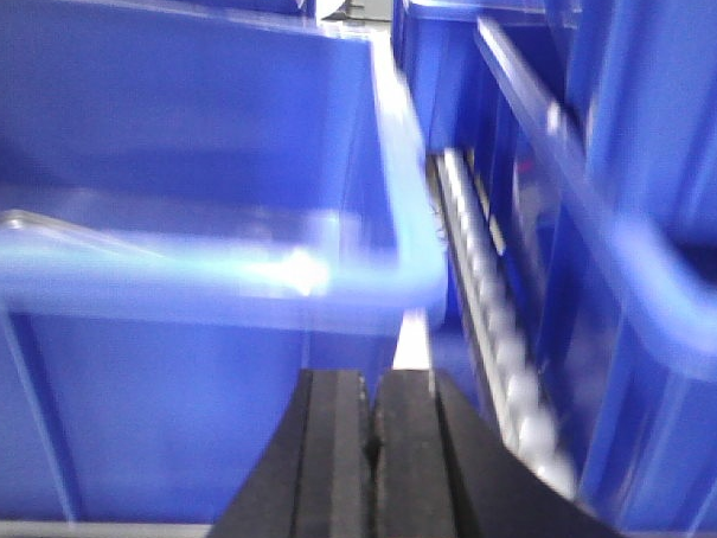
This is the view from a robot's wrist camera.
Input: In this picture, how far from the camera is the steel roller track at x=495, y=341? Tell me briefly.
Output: About 453 mm.
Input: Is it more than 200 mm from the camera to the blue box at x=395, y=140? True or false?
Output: true
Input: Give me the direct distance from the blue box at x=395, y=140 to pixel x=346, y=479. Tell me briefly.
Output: Close to 233 mm.
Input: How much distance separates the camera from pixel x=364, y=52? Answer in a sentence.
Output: I'd estimate 461 mm.
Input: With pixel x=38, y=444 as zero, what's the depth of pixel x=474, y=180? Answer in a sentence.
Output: Pixel x=474, y=180 is farther by 393 mm.
